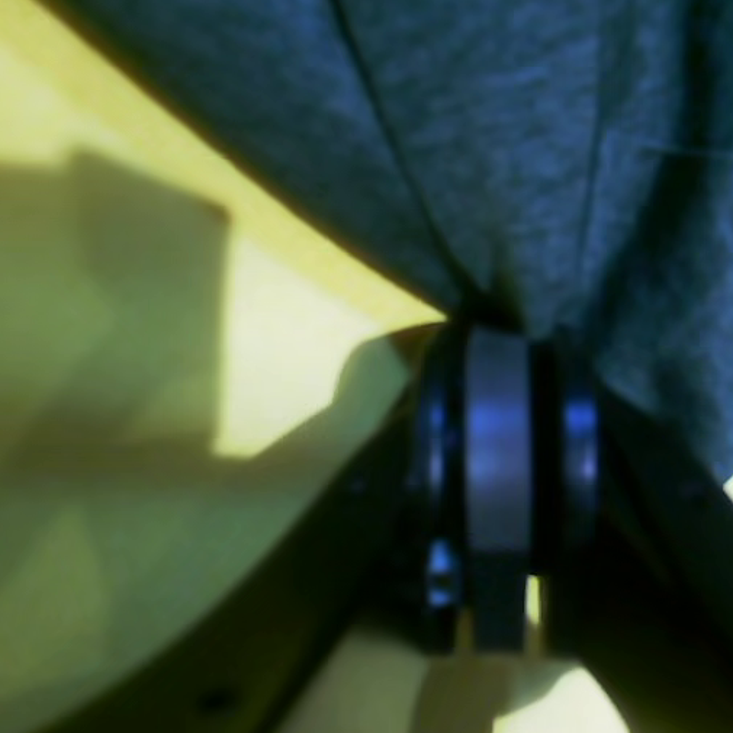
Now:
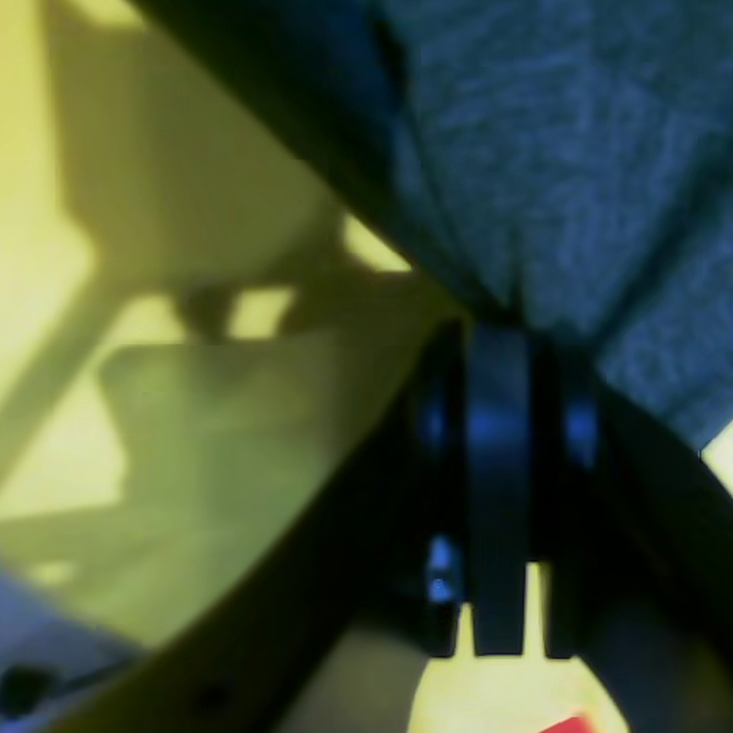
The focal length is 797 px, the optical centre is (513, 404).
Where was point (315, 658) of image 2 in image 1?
on the gripper
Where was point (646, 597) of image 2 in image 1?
on the gripper
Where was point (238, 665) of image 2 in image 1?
on the gripper
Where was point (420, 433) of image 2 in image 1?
on the gripper
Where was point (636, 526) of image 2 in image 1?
on the gripper
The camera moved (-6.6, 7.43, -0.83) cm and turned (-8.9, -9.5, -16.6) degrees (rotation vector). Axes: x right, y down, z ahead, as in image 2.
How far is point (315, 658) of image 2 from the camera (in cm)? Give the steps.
In image 1: it moves with the camera, so can't triangulate
Depth by eye ≈ 6.2 cm
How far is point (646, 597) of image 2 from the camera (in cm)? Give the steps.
In image 1: it moves with the camera, so can't triangulate
Depth by eye ≈ 7.7 cm
